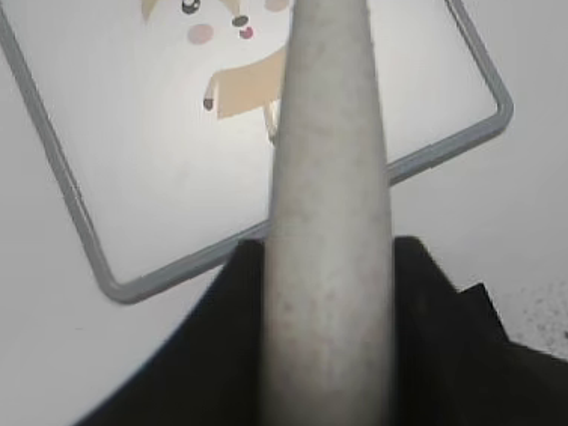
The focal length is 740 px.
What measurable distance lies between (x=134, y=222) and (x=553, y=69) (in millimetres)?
229

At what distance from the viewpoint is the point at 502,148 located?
375mm

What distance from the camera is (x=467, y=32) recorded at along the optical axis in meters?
0.375

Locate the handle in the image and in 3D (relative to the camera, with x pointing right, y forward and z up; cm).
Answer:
(327, 203), at (0.6, 9.6, 0.1)

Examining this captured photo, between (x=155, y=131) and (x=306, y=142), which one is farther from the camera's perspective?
(x=155, y=131)

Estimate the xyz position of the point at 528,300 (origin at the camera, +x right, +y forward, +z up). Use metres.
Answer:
(0.122, 0.368, -0.044)

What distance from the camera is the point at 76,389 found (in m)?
0.373

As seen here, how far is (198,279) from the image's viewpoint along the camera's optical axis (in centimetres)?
37.7

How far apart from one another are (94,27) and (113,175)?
0.256ft

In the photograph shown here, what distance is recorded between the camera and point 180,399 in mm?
79

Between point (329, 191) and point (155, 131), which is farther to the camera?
point (155, 131)

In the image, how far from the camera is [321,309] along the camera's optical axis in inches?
3.56

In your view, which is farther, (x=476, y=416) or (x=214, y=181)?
(x=214, y=181)

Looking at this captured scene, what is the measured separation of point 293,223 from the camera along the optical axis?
3.80 inches

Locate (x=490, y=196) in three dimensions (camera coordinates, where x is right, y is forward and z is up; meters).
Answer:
(0.106, 0.373, 0.008)

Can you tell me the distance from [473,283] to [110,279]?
0.586 ft

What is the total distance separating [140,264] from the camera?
0.372 metres
